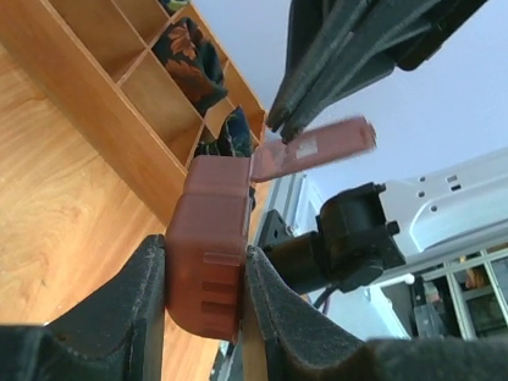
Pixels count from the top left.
1. Work out how far the small reddish-brown box at <206, 233> is from the camera's viewpoint. Report lengths in mm. Just the number.
128
2. What does the small reddish-brown box at <206, 233> measure across? Report lengths in mm. Just the number.
21
